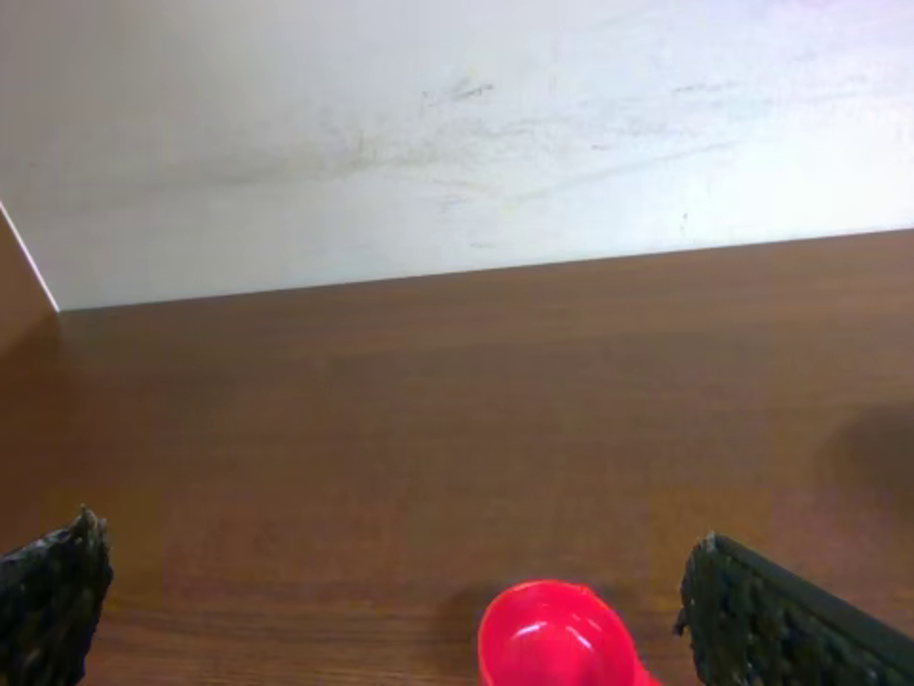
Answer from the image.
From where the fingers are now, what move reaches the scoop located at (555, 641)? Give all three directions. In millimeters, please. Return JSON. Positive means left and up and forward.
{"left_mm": -63, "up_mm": -154, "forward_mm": 107}
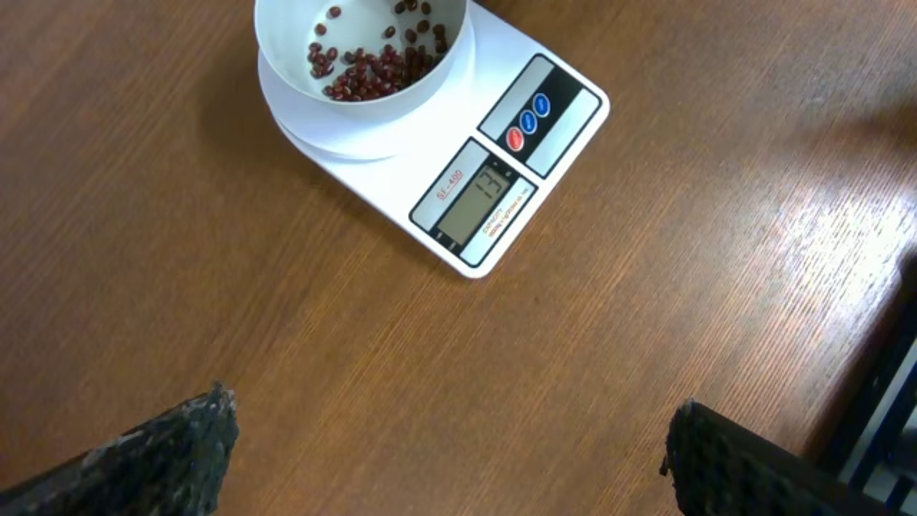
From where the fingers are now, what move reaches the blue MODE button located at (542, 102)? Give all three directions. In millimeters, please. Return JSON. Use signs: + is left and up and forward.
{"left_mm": -55, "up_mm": 30, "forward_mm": 250}
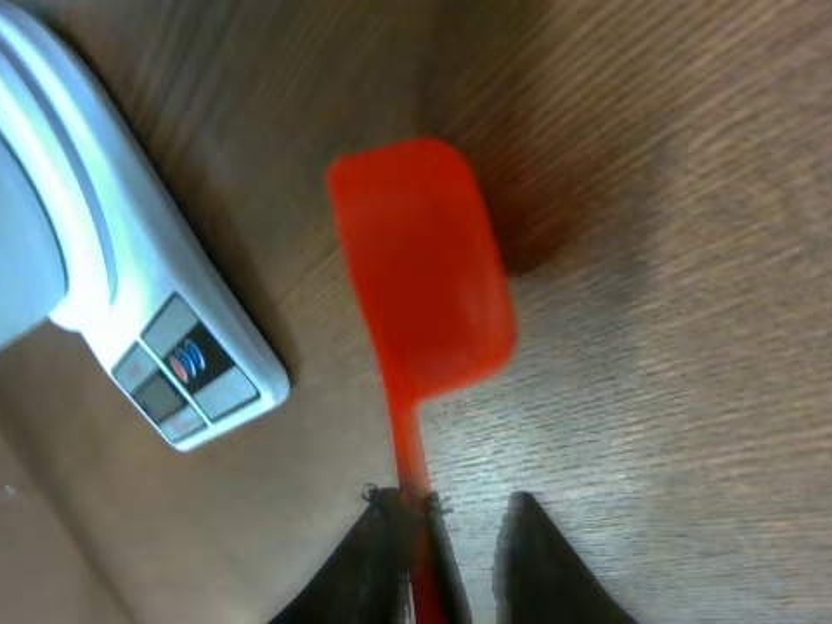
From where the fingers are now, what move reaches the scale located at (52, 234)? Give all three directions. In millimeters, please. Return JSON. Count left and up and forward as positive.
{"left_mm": 170, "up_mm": 4, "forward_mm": 150}
